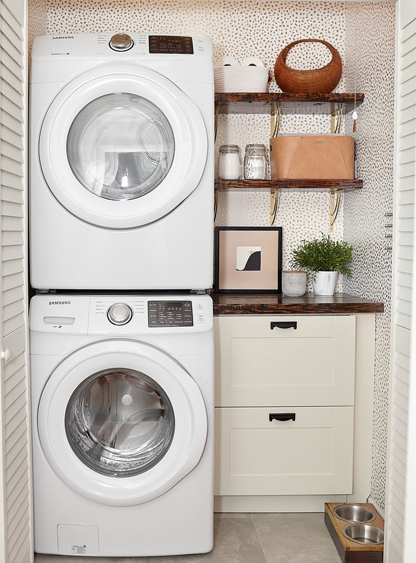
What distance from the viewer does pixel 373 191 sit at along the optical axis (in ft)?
8.08

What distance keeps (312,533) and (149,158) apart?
61.9 inches

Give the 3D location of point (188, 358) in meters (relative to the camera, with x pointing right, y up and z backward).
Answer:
(-0.07, -0.26, -1.98)

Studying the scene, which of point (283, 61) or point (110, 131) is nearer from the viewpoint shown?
point (110, 131)

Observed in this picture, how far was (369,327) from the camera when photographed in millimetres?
2363

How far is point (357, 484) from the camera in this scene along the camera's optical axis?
2.41m

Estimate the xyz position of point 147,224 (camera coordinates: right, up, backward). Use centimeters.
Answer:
(-21, 20, -200)

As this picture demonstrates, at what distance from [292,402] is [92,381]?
0.82 meters

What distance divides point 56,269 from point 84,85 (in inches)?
24.9

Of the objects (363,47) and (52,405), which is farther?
(363,47)

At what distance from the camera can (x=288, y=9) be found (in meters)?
2.76

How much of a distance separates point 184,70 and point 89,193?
54 centimetres

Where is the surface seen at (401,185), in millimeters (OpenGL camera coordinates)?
(572, 283, -1710)

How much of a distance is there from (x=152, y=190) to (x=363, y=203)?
106cm

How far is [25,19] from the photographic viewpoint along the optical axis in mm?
1837

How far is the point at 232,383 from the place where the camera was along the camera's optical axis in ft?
7.61

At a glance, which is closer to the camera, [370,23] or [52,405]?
[52,405]

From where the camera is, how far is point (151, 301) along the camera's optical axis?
6.66 ft

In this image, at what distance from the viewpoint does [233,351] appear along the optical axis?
2.31 meters

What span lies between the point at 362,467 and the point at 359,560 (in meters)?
0.44

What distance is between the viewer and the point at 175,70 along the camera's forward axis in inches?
78.9
